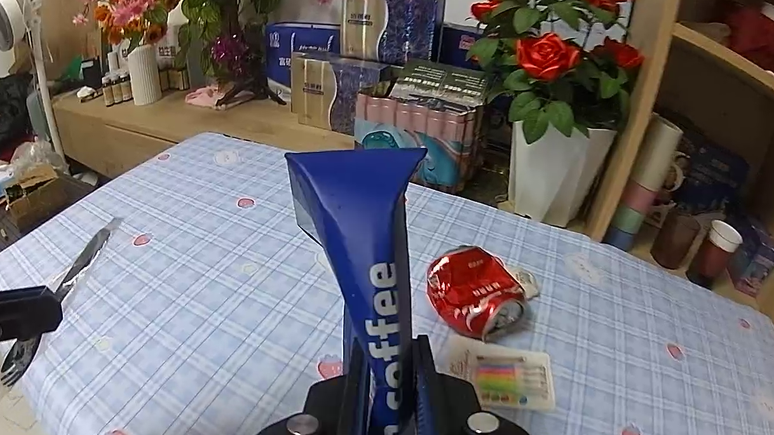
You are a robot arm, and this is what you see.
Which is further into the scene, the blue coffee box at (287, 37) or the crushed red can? The blue coffee box
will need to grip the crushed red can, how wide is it 0.100m
